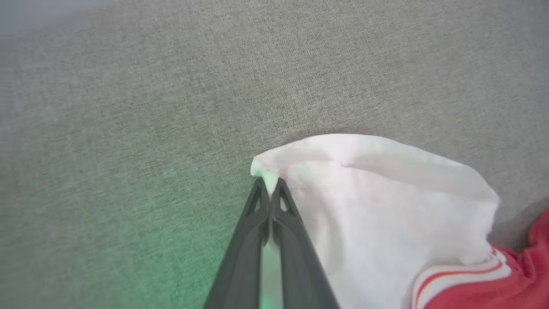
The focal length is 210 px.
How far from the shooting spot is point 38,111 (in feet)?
0.352

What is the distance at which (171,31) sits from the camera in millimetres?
123

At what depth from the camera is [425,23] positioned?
5.50 inches

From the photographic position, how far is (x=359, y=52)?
0.132 meters

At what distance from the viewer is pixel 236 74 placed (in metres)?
0.124

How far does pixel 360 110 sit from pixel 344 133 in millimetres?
18

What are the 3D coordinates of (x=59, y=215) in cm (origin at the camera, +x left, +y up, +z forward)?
(10.8, -3.4, 10.1)

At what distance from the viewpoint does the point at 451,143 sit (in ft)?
0.427

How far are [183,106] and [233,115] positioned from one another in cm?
2.8

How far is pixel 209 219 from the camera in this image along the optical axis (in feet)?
0.358

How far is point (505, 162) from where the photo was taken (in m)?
0.135

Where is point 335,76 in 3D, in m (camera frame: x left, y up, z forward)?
(-0.038, 0.044, 0.129)

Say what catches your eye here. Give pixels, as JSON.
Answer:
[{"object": "white sleeve", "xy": [377, 206]}]

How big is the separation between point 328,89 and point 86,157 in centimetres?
13.9

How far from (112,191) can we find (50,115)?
0.182ft
